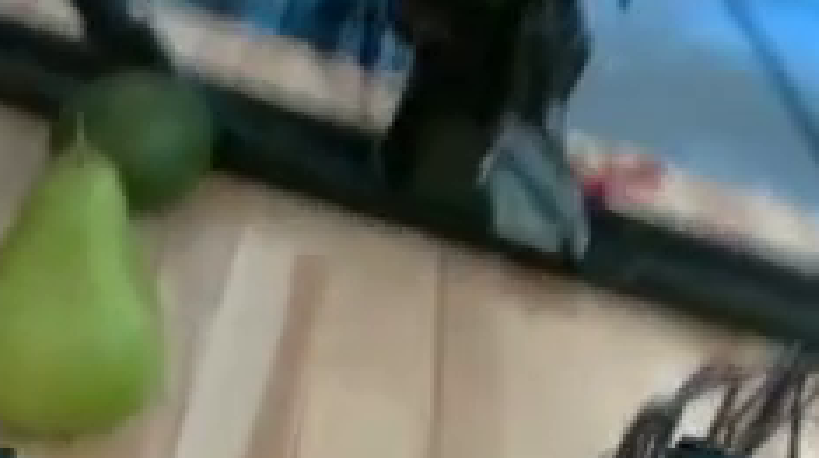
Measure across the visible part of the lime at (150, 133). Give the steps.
Physical size ~ 6.5 cm
Opposite edges: (89, 80), (201, 176)
Apparent size = sqrt((201 - 89)**2 + (176 - 80)**2) = 148 px
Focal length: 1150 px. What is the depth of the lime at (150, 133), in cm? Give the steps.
Distance from the camera = focal length * physical size / apparent size = 1150 * 6.5 / 148 = 50.5 cm
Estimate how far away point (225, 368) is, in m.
0.46
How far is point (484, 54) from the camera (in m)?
0.53
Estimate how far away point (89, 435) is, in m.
0.41
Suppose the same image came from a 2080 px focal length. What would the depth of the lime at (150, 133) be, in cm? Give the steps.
Distance from the camera = focal length * physical size / apparent size = 2080 * 6.5 / 148 = 91.4 cm
